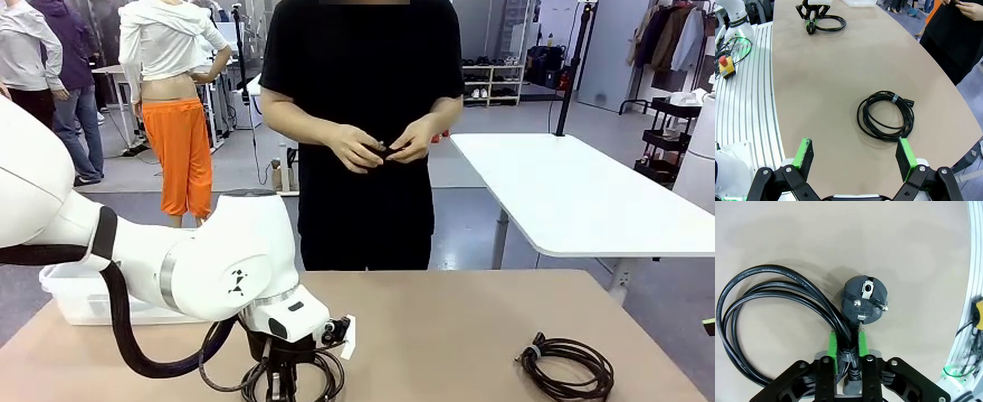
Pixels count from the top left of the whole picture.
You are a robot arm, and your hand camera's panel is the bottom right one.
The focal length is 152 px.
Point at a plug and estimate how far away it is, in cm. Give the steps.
Pixel: (864, 300)
Edges: (841, 301), (887, 299)
Apparent span = sqrt((887 - 841)**2 + (301 - 299)**2) = 46 px
Real span ~ 3.4 cm
Depth = focal length * real span / apparent span = 152 * 3.4 / 46 = 11.2 cm
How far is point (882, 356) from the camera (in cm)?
17.2
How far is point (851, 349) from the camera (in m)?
0.13
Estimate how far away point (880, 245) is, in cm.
13.2
